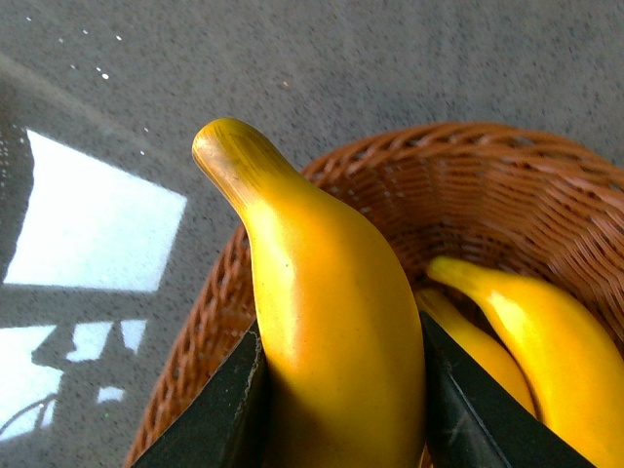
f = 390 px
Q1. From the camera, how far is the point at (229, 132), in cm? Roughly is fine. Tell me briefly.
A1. Close to 10 centimetres.

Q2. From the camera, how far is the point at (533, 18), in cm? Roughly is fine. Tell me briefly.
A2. Close to 24 centimetres.

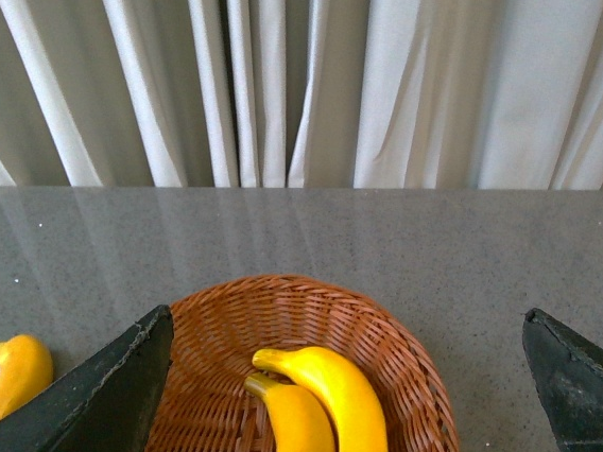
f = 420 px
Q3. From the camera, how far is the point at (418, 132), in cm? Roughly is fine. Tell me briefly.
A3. Close to 57 centimetres.

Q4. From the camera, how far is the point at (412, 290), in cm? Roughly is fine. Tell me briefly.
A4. Close to 45 centimetres.

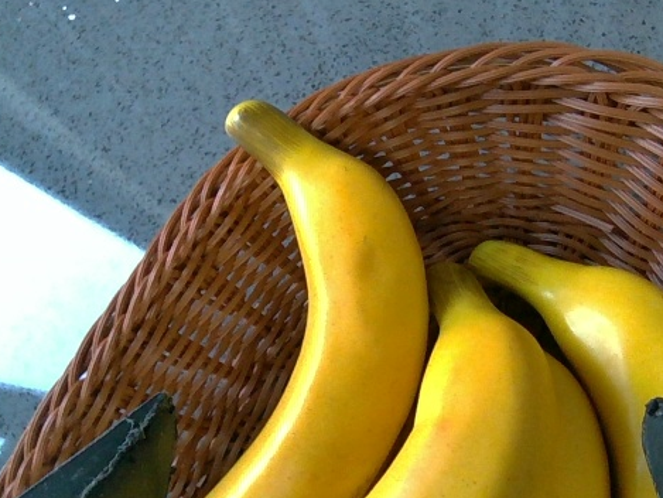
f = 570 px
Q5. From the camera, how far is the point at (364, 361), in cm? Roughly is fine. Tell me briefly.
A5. Close to 16 centimetres.

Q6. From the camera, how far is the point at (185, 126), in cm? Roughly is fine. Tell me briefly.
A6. Close to 31 centimetres.

